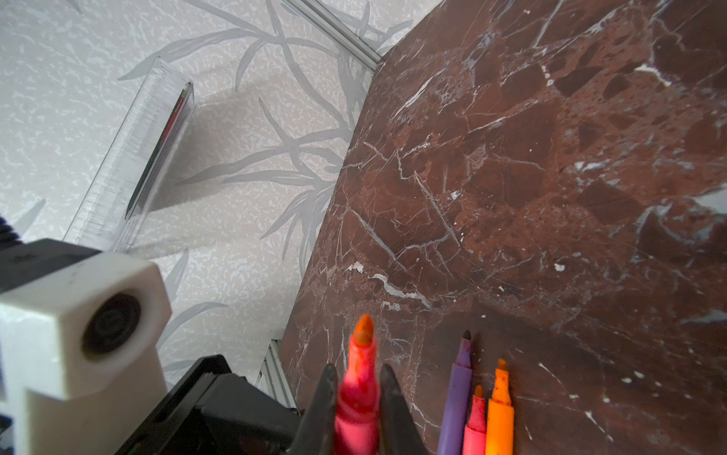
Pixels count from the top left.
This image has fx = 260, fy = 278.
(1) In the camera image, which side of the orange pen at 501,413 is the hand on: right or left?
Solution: left
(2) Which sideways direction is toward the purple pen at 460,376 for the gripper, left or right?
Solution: right
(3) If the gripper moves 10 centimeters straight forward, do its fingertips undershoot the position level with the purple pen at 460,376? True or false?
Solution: False
